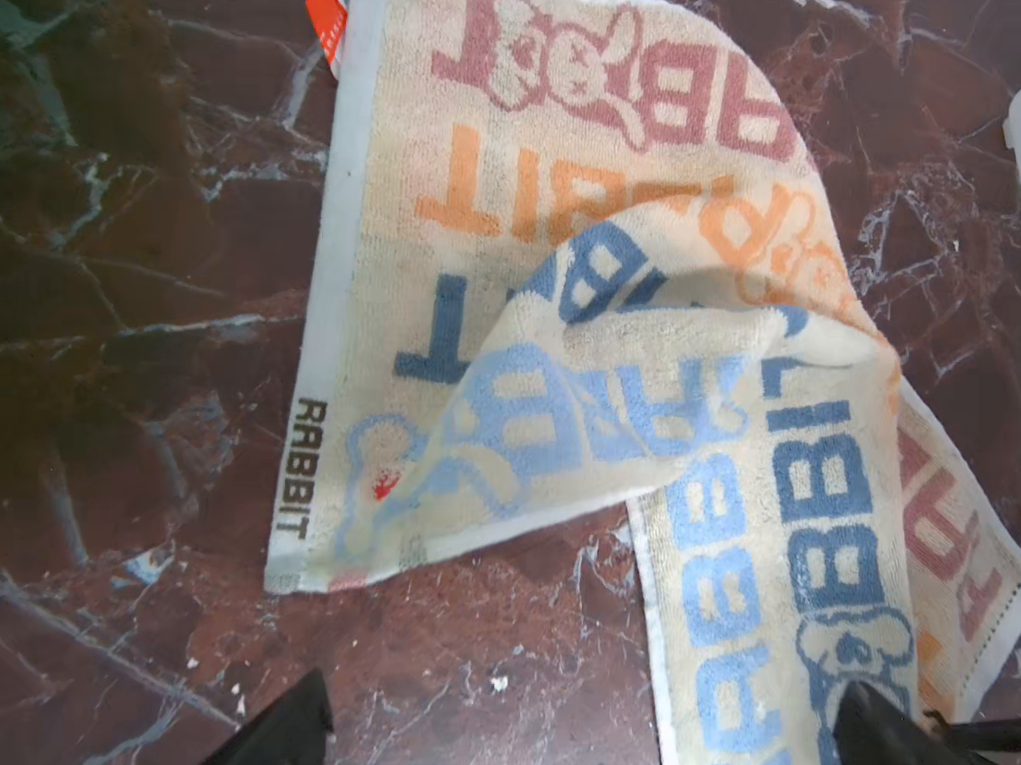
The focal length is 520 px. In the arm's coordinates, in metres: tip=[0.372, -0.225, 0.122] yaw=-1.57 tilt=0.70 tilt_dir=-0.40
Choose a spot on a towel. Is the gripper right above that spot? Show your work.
Towel: pixel (590, 329)
Spot straight below the gripper: (483, 609)
Offset right in the image ≈ 0.039 m
Offset up in the image ≈ 0.104 m
Image right, in the arm's axes = (cos(yaw), sin(yaw)) = (cos(-1.57), sin(-1.57)) = (0.001, -1.000)
Image up, in the arm's axes = (-sin(yaw), cos(yaw)) = (1.000, 0.001)
Move = offset right × image right + offset up × image up = 0.039 × (0.001, -1.000) + 0.104 × (1.000, 0.001) = (0.104, -0.039) m
Goal = tip + move = (0.372, -0.225) + (0.104, -0.039) = (0.476, -0.264) m
Length of the move = √(0.104² + (-0.039)²) = 0.111 m
Lined up (within 0.02 m)? 0.111 ≥ 0.02, so no
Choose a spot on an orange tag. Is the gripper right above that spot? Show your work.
Orange tag: pixel (327, 0)
Spot straight below the gripper: (483, 609)
Offset right in the image ≈ -0.069 m
Offset up in the image ≈ 0.225 m
Image right, in the arm's axes = (cos(yaw), sin(yaw)) = (cos(-1.57), sin(-1.57)) = (0.001, -1.000)
Image up, in the arm's axes = (-sin(yaw), cos(yaw)) = (1.000, 0.001)
Move = offset right × image right + offset up × image up = -0.069 × (0.001, -1.000) + 0.225 × (1.000, 0.001) = (0.225, 0.069) m
Goal = tip + move = (0.372, -0.225) + (0.225, 0.069) = (0.597, -0.156) m
Length of the move = √(0.225² + 0.069²) = 0.235 m
Lined up (within 0.02 m)? 0.235 ≥ 0.02, so no
